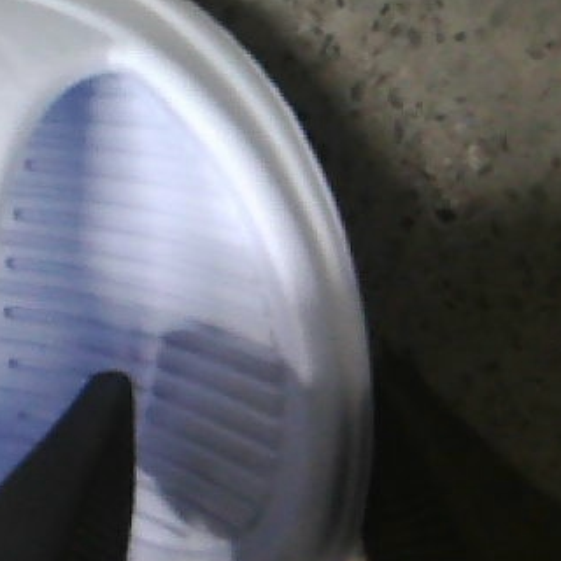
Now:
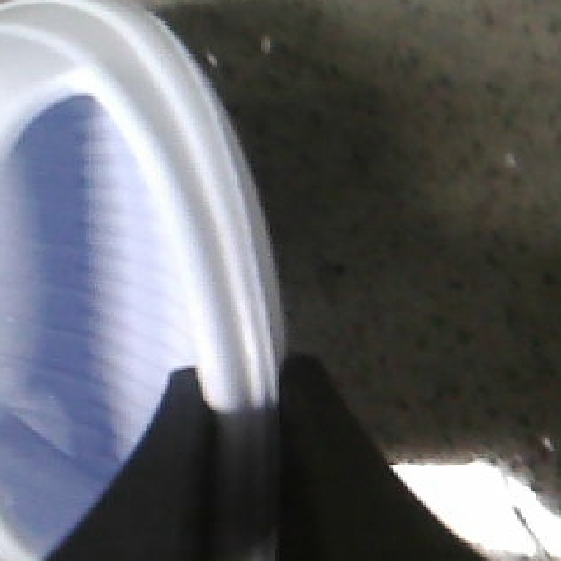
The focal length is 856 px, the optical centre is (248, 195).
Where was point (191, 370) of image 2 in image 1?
moved
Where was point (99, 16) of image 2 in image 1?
moved
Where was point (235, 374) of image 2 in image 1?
moved
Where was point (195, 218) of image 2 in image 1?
moved
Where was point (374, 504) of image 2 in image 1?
on the gripper
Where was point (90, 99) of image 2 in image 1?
moved
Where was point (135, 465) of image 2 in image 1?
on the gripper
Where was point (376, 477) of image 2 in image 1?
on the gripper
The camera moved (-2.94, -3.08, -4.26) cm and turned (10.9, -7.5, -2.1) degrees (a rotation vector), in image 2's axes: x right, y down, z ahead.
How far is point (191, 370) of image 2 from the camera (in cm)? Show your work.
Match in image 1: it moved, so can't triangulate
Depth by eye ≈ 11.1 cm
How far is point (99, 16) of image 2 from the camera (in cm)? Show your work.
Match in image 1: it moved, so can't triangulate
Depth by eye ≈ 13.0 cm
